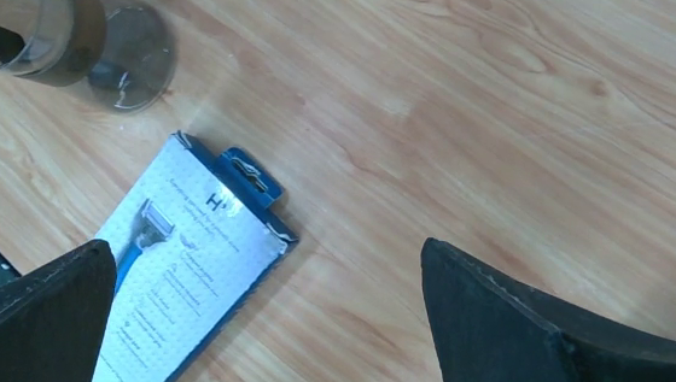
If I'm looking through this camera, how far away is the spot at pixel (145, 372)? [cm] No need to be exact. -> 35cm
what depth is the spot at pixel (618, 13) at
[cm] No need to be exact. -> 32cm
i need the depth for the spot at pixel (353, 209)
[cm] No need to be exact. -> 36cm
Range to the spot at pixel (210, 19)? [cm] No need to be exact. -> 38cm
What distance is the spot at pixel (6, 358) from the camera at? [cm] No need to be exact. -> 8cm
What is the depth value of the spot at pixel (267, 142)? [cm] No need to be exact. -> 37cm
